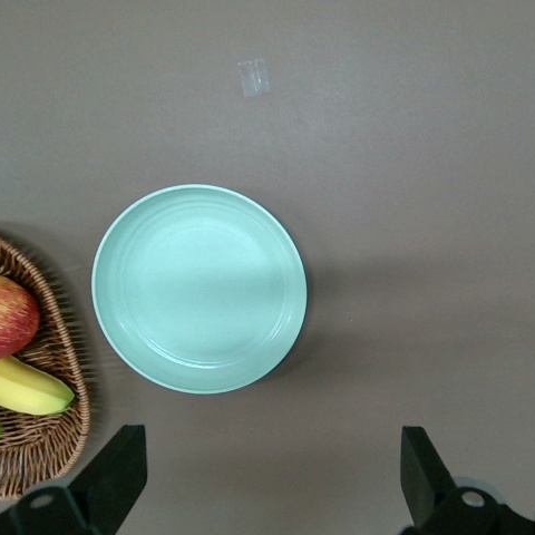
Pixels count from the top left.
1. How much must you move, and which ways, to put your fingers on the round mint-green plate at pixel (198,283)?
8.9 centimetres to the left, 2.9 centimetres up, 25.4 centimetres forward
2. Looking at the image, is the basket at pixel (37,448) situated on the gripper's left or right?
Left
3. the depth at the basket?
44.0 centimetres
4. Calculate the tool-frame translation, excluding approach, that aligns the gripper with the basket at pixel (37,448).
26.3 centimetres to the left, 14.3 centimetres down
